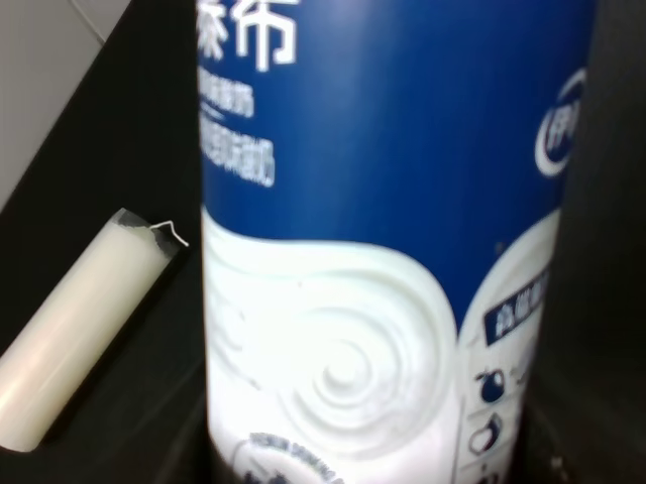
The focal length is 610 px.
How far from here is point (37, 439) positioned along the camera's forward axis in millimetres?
383

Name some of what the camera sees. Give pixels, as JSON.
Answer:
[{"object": "printed label", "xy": [373, 253]}]

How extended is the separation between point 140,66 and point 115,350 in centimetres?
22.1

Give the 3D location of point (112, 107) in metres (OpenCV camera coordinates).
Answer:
(-0.163, -0.102, 0.480)

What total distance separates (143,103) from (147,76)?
24 mm

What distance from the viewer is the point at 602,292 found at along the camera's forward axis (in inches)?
13.48

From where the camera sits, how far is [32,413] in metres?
0.377

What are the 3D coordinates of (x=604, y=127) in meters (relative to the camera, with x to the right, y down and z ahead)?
(0.168, -0.066, 0.370)

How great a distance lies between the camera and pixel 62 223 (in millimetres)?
460

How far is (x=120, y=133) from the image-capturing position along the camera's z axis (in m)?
0.469

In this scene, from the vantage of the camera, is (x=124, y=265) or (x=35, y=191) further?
(x=35, y=191)

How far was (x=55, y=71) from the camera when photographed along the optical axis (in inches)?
18.59

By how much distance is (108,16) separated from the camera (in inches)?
19.13

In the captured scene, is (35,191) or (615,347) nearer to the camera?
(615,347)

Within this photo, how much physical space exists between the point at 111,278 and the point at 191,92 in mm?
158

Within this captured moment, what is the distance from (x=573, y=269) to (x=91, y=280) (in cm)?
28.7

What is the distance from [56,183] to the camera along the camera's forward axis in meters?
0.474

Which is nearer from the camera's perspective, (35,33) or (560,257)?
(560,257)
